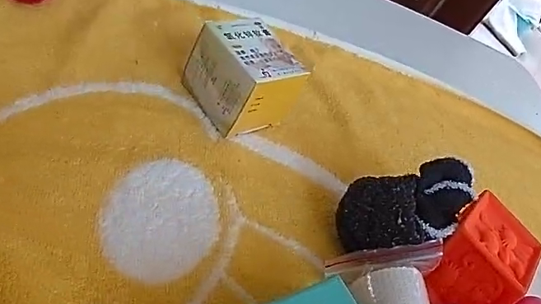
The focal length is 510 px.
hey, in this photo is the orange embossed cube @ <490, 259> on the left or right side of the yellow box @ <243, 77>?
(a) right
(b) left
a
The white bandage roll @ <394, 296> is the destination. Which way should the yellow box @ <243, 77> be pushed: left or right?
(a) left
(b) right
b
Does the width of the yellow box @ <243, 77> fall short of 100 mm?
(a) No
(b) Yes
b
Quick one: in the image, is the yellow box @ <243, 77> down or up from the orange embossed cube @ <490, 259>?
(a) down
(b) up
b
